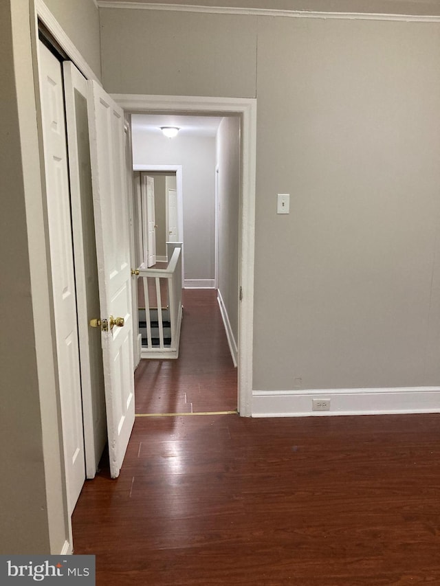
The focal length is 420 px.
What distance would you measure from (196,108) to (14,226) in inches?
63.2

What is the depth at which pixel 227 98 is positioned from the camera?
249cm

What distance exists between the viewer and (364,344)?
2.86 metres

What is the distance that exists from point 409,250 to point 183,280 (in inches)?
204

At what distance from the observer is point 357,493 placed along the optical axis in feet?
6.85

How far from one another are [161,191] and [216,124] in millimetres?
4629

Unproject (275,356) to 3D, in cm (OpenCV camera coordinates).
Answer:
(38, 43, 282)

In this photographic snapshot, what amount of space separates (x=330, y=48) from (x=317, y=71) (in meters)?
0.15

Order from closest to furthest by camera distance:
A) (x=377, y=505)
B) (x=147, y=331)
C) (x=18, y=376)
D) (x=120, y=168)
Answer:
(x=18, y=376) → (x=377, y=505) → (x=120, y=168) → (x=147, y=331)

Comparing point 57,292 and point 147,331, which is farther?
point 147,331

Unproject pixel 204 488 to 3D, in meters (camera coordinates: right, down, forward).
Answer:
(-0.08, 1.00, 2.11)

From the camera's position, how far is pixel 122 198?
2.43 metres

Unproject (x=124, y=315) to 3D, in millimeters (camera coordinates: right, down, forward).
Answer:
(-561, 134, 2451)

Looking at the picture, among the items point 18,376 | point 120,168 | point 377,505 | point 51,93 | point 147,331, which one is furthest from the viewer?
point 147,331

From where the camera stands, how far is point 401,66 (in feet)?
8.41

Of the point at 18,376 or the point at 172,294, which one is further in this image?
the point at 172,294

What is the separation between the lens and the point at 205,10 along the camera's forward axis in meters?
2.40

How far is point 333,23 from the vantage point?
97.7 inches

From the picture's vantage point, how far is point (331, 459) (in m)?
2.37

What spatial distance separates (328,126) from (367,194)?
50 centimetres

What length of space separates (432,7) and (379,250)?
1.43 metres

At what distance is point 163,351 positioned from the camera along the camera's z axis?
4035mm
